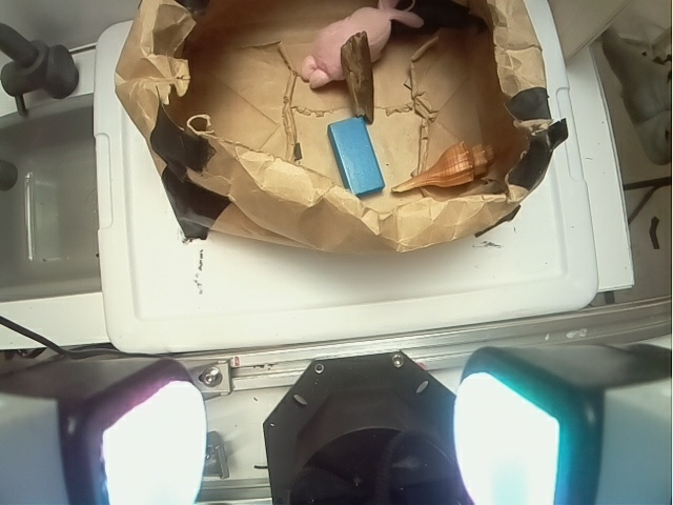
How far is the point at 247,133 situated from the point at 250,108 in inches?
0.77

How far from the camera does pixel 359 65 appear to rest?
237 millimetres

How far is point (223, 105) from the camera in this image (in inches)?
10.24

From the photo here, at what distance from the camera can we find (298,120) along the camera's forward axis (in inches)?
10.25

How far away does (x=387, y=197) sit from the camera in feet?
0.83

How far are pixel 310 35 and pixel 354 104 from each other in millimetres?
70

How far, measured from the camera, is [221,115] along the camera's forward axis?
0.26 m

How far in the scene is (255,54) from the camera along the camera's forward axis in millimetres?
263

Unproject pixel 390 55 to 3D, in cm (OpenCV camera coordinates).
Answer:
(5.5, -15.6, 26.0)

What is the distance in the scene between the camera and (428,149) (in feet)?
0.84

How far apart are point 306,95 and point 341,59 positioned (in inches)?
1.43

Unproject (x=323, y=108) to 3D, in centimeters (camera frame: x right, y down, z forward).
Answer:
(0.3, -11.3, 26.1)

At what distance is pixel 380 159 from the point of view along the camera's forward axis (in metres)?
0.26

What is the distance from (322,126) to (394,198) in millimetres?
77

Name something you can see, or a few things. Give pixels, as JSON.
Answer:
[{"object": "shell", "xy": [453, 169]}]
